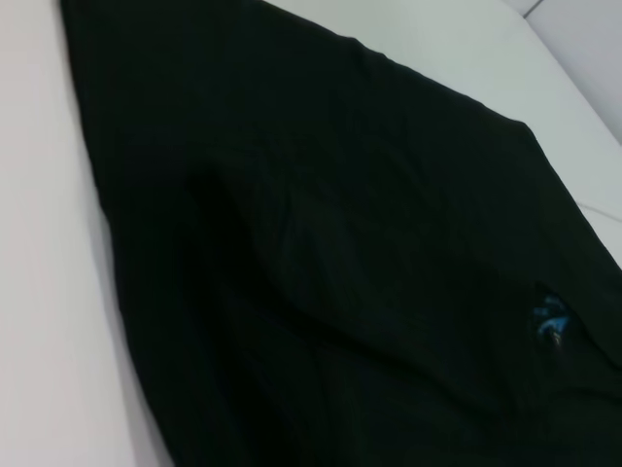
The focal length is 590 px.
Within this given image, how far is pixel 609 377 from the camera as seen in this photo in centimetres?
41.1

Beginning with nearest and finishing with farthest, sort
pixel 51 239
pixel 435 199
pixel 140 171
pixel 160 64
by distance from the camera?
pixel 51 239 < pixel 140 171 < pixel 160 64 < pixel 435 199

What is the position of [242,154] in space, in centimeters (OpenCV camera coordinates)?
(-3.1, -4.1, 29.3)

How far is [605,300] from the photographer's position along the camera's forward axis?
49.5cm

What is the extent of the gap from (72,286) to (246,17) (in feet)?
0.849

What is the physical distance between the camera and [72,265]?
0.205 m

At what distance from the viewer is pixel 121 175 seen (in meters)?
0.240

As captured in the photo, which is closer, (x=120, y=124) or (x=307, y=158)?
(x=120, y=124)

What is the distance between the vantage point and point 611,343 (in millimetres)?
448

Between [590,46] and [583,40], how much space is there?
0.019 meters

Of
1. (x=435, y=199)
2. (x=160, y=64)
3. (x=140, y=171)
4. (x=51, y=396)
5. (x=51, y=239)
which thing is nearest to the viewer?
(x=51, y=396)

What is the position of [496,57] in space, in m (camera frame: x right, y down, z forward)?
(0.260, -0.244, 0.810)

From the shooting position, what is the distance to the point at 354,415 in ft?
0.766

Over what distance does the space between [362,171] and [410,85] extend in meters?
0.187

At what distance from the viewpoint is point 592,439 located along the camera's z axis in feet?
1.142

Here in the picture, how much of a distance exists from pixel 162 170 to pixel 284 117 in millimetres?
119

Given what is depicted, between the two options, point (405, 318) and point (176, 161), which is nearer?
point (176, 161)

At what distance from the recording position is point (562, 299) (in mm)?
443

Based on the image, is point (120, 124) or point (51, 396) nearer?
point (51, 396)

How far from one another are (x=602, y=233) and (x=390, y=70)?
0.297 m

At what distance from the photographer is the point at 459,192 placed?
1.478ft

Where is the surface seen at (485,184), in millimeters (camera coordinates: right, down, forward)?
(150, -44, 493)

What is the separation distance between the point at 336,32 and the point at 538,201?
23.7cm
